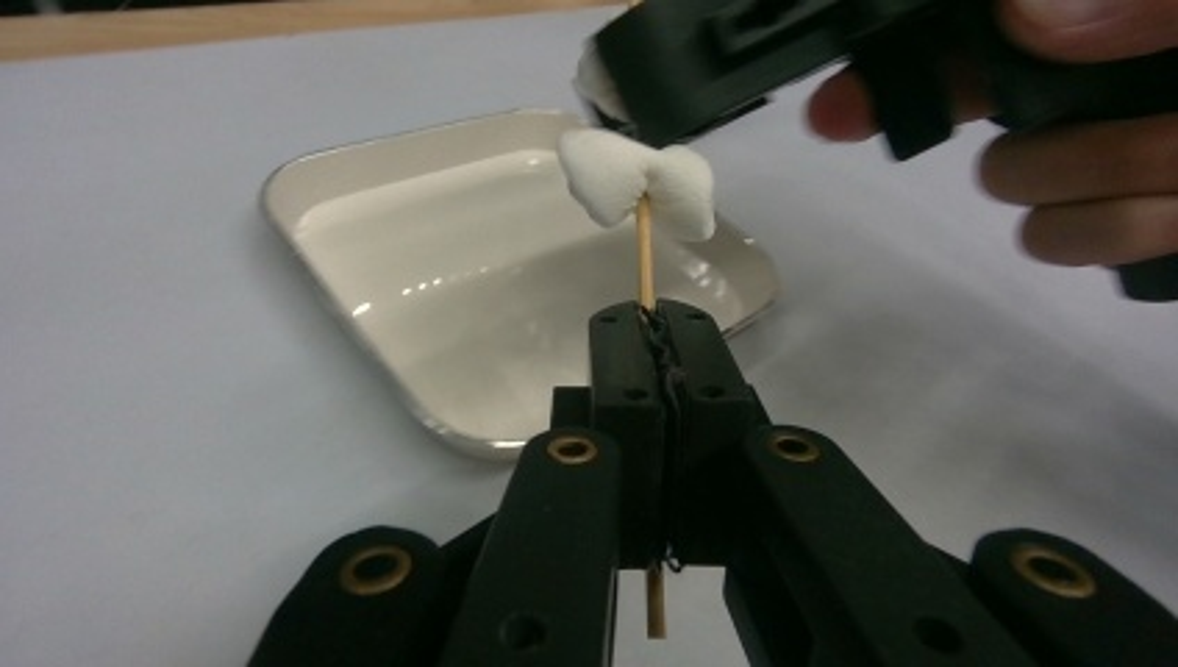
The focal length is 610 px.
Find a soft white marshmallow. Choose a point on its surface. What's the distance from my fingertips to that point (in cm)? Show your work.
Where the fingertips would meet: pixel (640, 374), depth ≈ 11.4 cm
Soft white marshmallow: pixel (615, 170), depth ≈ 12.8 cm
Ahead = object depth - fingertip depth = 12.8 - 11.4 = 1.4 cm
Right of the fingertips ≈ -0.4 cm
Down from the fingertips ≈ -4.2 cm
Distance = √(ahead² + right² + down²) = √(1.4² + (-0.4)² + (-4.2)²) = 4.4 cm
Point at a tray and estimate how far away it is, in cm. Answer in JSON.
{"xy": [459, 257], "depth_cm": 22.8}
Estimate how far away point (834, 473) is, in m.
0.068
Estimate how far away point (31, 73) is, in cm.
25.9
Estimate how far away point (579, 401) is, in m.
0.090
